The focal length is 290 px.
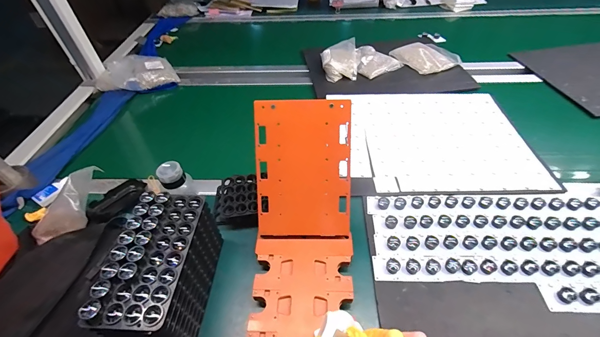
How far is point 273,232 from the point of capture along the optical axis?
1.687 ft

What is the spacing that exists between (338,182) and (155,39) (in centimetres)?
105.6

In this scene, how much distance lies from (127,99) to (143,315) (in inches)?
28.86

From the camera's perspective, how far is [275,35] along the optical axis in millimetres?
1319

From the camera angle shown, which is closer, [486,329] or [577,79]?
[486,329]

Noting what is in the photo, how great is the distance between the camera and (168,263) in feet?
1.28

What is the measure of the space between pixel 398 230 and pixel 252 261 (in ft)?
0.93

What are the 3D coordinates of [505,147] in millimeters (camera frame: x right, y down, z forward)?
(491, -50, 694)

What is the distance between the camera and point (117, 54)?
3.603 ft

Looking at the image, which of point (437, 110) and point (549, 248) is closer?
point (549, 248)

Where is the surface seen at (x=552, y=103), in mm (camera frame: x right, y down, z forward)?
(689, -177, 793)

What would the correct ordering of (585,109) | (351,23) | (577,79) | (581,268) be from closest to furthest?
(581,268) < (585,109) < (577,79) < (351,23)

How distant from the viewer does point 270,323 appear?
1.416 ft

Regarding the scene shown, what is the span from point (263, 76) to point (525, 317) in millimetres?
866

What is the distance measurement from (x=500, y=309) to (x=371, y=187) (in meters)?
0.29

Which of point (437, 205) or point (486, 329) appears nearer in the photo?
point (486, 329)

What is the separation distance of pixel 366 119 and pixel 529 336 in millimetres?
537

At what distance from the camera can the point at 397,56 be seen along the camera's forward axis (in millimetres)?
970

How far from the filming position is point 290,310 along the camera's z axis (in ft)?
1.45

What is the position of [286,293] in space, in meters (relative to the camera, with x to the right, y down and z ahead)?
(-0.022, 0.198, 0.461)

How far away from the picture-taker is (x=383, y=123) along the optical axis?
2.523 ft

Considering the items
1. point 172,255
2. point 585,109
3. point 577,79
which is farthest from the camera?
point 577,79

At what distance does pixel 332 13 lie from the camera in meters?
1.31
